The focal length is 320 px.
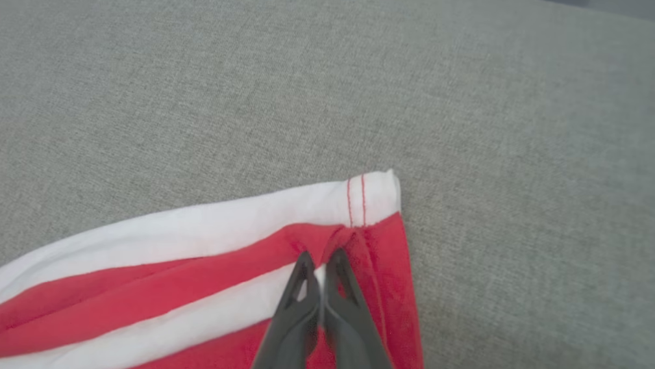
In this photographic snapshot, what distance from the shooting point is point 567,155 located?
0.126 metres

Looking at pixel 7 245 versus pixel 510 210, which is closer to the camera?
pixel 510 210

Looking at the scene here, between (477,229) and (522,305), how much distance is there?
0.030 metres

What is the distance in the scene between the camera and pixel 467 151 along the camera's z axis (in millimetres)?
134

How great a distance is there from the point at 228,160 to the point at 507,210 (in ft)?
0.402

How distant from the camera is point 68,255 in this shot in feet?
0.454

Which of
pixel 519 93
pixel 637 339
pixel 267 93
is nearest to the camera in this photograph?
pixel 637 339

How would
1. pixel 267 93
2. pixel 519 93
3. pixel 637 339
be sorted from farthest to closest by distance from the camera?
pixel 267 93
pixel 519 93
pixel 637 339

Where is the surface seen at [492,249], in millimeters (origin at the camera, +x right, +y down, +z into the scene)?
(60, 24, 116)

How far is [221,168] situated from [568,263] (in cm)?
14.7

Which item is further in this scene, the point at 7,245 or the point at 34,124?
the point at 34,124

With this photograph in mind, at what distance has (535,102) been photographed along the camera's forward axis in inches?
5.48

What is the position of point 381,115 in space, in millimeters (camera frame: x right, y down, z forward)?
(24, -30, 149)

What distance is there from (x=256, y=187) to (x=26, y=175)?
143mm

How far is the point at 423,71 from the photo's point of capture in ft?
0.515

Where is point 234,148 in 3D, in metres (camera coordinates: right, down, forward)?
(-0.046, -0.017, 0.159)

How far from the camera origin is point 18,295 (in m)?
0.130

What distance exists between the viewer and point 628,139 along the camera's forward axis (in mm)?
124

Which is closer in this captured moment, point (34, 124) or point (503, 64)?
point (503, 64)

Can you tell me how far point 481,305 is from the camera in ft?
0.358

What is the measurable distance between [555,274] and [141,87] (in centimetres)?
22.4

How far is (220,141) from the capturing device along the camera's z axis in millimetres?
162
